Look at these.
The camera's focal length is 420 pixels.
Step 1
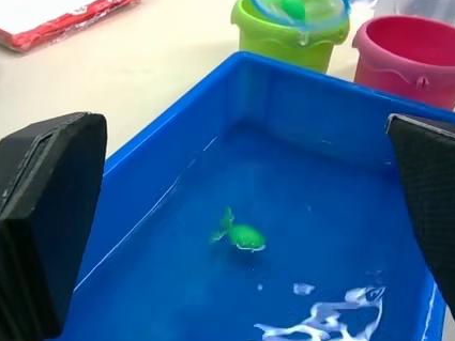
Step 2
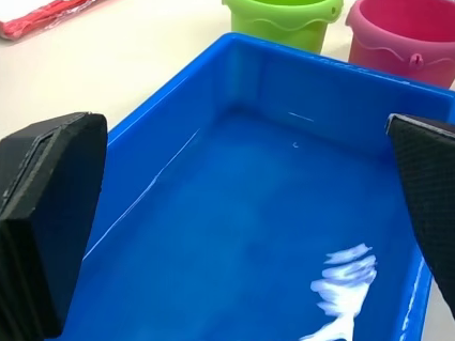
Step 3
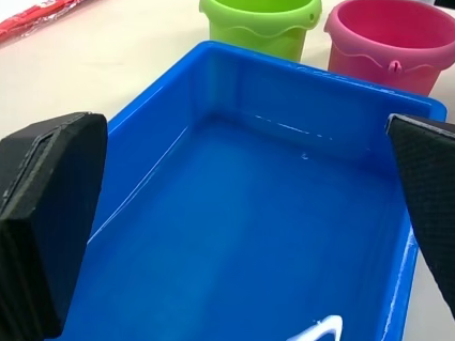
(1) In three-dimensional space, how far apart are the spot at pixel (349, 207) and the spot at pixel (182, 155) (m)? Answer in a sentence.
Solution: Measured point to point, the spot at pixel (349, 207) and the spot at pixel (182, 155) are 0.133 m apart.
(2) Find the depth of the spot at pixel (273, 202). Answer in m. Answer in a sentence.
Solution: Along the camera's viewing axis, the spot at pixel (273, 202) is 0.314 m out.
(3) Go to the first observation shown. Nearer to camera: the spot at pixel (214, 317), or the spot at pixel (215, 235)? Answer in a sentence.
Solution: Between the spot at pixel (214, 317) and the spot at pixel (215, 235), the one closer to the camera is the spot at pixel (214, 317).
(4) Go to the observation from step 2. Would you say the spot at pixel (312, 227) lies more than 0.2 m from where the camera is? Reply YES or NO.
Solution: YES
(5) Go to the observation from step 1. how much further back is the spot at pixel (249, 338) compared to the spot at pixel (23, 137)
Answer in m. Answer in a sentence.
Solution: Along the viewing axis, the spot at pixel (249, 338) lies beyond the spot at pixel (23, 137) by 0.170 m.
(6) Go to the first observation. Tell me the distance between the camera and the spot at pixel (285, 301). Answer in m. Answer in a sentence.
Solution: The scene depth at the spot at pixel (285, 301) is 0.259 m.
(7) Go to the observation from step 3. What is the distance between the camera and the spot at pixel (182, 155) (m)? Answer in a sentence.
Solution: Looking through the camera, the spot at pixel (182, 155) is about 0.337 m away.
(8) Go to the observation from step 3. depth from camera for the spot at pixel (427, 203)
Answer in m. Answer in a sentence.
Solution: Measured from the camera, the spot at pixel (427, 203) is 0.083 m away.
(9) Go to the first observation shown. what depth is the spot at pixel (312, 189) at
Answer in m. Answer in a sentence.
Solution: The distance between the lens and the spot at pixel (312, 189) is 0.338 m.
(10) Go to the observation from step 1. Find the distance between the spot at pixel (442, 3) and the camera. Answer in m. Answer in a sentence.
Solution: Along the camera's viewing axis, the spot at pixel (442, 3) is 0.433 m out.
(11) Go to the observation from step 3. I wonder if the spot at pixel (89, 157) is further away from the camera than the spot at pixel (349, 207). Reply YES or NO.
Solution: NO
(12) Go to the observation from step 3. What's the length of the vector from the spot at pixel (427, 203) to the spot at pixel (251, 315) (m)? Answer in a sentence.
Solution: The direct distance between the spot at pixel (427, 203) and the spot at pixel (251, 315) works out to 0.184 m.
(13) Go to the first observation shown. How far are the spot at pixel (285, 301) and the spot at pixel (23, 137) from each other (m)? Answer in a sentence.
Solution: The Euclidean distance from the spot at pixel (285, 301) to the spot at pixel (23, 137) measures 0.217 m.
